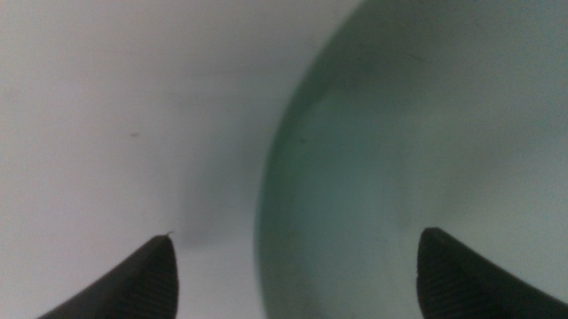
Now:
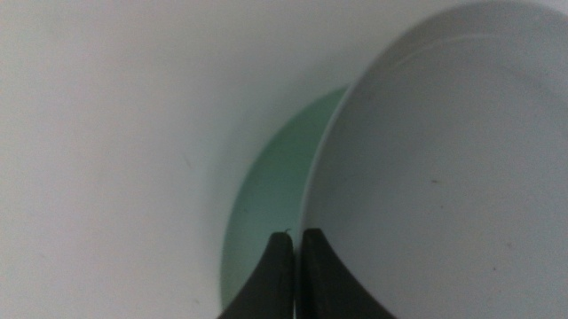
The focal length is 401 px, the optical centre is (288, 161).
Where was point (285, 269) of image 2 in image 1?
on the gripper
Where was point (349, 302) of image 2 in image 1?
on the gripper
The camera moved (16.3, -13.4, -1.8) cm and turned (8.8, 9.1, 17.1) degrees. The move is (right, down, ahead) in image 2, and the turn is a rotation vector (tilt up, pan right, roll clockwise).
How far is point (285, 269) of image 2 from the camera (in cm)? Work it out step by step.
In image 1: it moves with the camera, so can't triangulate
Estimated depth ~ 9.2 cm
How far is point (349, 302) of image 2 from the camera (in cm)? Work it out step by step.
In image 1: it moves with the camera, so can't triangulate
Estimated depth ~ 7.8 cm
